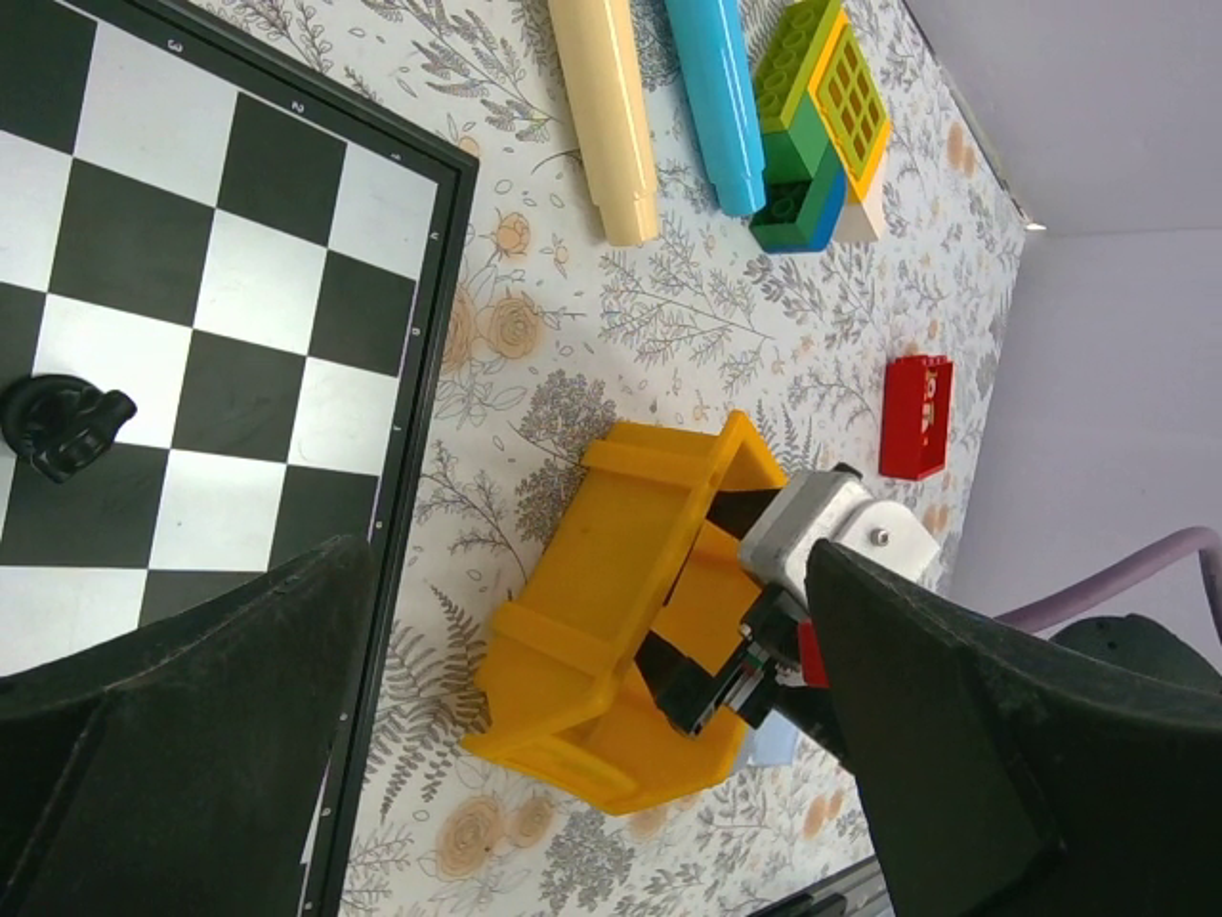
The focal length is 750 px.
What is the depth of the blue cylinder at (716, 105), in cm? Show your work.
Physical size ≈ 3.1 cm
Edge pixels: (691, 111), (752, 97)
Size in pixels = sqrt((752 - 691)^2 + (111 - 97)^2) = 63 px
Depth = focal length * physical size / size in pixels = 750 * 3.1 / 63 = 36.9 cm
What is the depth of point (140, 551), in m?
0.21
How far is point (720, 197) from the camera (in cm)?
41.1
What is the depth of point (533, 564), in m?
0.36
